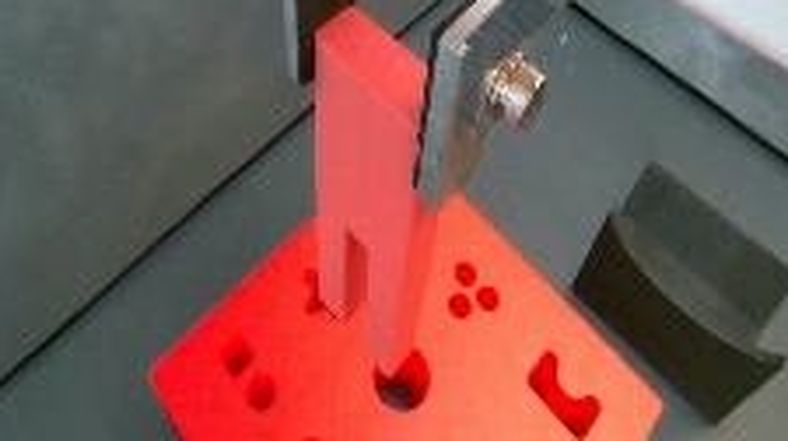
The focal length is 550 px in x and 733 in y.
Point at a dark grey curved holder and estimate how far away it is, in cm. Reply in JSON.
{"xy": [670, 295], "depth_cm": 36.2}
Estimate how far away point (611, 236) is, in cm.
37.9
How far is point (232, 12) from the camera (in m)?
0.455
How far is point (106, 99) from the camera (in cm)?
40.8
